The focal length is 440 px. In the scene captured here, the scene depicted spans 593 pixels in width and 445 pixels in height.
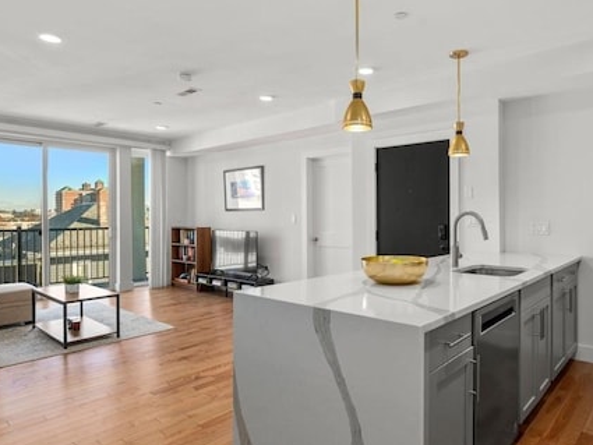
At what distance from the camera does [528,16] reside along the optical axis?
2.69 m

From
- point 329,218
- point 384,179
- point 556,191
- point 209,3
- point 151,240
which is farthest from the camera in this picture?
point 151,240

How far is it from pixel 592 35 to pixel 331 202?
361 cm

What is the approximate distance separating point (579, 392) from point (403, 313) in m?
2.16

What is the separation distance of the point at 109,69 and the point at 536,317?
3.93m

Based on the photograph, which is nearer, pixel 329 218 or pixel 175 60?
pixel 175 60

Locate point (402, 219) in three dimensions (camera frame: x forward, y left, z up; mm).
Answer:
(4385, -1089, 29)

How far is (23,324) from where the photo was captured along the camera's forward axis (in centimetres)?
517

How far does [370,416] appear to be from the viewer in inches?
59.3

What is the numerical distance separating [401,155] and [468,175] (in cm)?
78

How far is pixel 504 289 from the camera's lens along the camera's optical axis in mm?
1944

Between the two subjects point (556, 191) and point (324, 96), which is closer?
point (556, 191)

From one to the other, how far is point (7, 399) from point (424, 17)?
3.72m

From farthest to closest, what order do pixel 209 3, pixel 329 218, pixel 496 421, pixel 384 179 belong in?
pixel 329 218 → pixel 384 179 → pixel 209 3 → pixel 496 421

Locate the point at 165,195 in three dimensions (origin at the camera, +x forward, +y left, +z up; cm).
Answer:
(789, 221, 45)

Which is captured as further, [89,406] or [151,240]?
[151,240]

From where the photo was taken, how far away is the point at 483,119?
3.75m

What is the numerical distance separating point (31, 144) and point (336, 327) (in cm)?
653

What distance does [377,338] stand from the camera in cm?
148

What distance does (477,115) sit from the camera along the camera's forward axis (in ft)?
12.4

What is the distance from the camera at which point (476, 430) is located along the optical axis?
5.64ft

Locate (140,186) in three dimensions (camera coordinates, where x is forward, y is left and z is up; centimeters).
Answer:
(792, 263, 62)

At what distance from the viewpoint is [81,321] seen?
4.79 m
